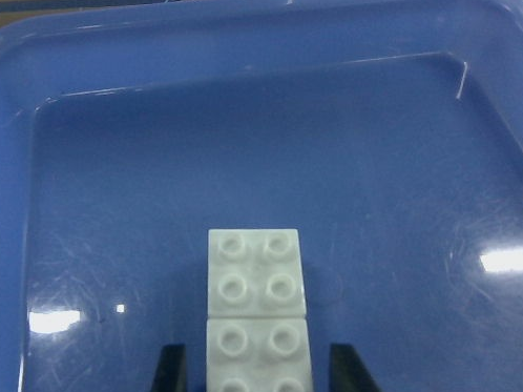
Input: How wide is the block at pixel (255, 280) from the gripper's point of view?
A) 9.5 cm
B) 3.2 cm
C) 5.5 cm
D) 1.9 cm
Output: B)
